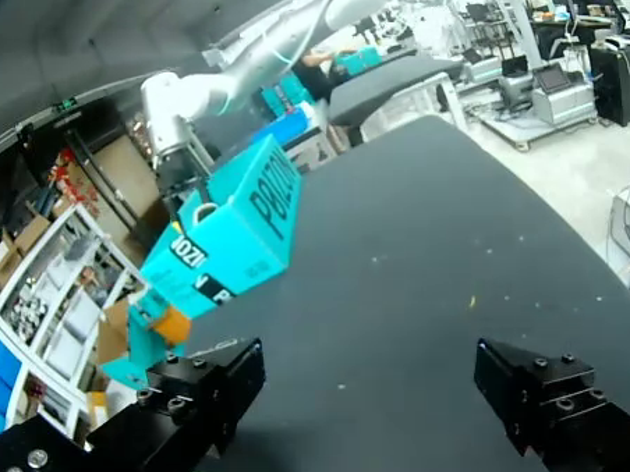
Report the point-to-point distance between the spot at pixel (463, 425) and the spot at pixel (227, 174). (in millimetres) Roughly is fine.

about 819 mm

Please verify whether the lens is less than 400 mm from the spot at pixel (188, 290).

nope

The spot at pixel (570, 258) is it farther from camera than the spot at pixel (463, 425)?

yep

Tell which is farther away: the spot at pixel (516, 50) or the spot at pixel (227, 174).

the spot at pixel (516, 50)

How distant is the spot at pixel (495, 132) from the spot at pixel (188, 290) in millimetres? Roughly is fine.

about 2149 mm

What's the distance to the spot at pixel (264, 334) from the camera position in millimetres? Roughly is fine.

about 425 mm

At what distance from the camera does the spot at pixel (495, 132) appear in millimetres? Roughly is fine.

about 1760 mm

